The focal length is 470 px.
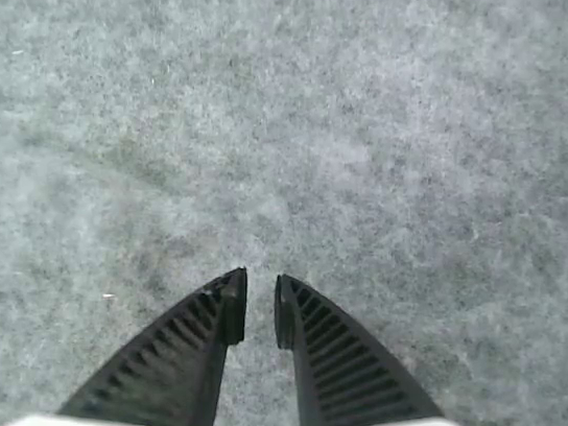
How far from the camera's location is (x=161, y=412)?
85 millimetres

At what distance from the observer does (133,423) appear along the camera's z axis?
0.269 feet

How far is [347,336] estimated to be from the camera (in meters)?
0.106

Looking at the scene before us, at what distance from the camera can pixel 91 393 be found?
0.089 metres

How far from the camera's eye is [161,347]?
0.101m

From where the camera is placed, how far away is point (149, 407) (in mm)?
86
